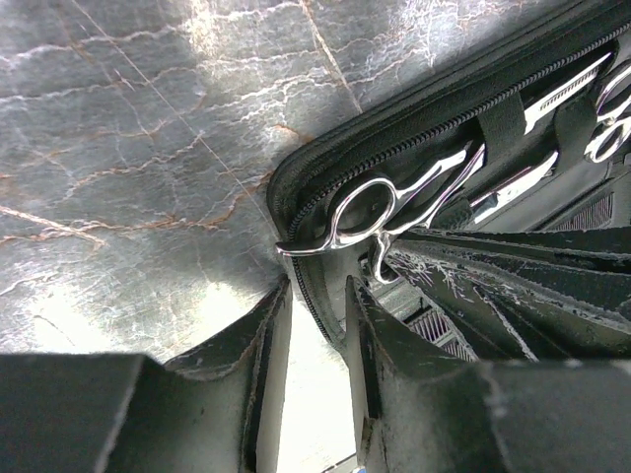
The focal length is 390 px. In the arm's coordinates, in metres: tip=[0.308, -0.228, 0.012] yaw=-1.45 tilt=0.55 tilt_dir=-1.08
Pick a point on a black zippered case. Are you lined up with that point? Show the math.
Black zippered case: pixel (474, 101)
Going straight down, the gripper lands at: (317, 286)
Offset right in the picture ≈ 0.052 m
Offset up in the picture ≈ 0.065 m
Picture right, in the arm's axes = (cos(yaw), sin(yaw)) = (cos(-1.45), sin(-1.45)) = (0.121, -0.993)
Picture up, in the arm's axes = (-sin(yaw), cos(yaw)) = (0.993, 0.121)
Move = offset right * picture right + offset up * picture up = 0.052 * (0.121, -0.993) + 0.065 * (0.993, 0.121) = (0.071, -0.044) m
Goal = tip + move = (0.308, -0.228) + (0.071, -0.044) = (0.379, -0.272) m
Distance to move = sqrt(0.071^2 + (-0.044)^2) = 0.084 m
Lined up (within 0.02 m)? 0.084 >= 0.02, so no
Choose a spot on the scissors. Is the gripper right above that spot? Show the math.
Scissors: pixel (614, 130)
Going straight down, the gripper lands at: (317, 286)
Offset right in the picture ≈ 0.161 m
Offset up in the picture ≈ 0.030 m
Picture right, in the arm's axes = (cos(yaw), sin(yaw)) = (cos(-1.45), sin(-1.45)) = (0.121, -0.993)
Picture up, in the arm's axes = (-sin(yaw), cos(yaw)) = (0.993, 0.121)
Move = offset right * picture right + offset up * picture up = 0.161 * (0.121, -0.993) + 0.030 * (0.993, 0.121) = (0.049, -0.156) m
Goal = tip + move = (0.308, -0.228) + (0.049, -0.156) = (0.357, -0.384) m
Distance to move = sqrt(0.049^2 + (-0.156)^2) = 0.164 m
Lined up (within 0.02 m)? 0.164 >= 0.02, so no
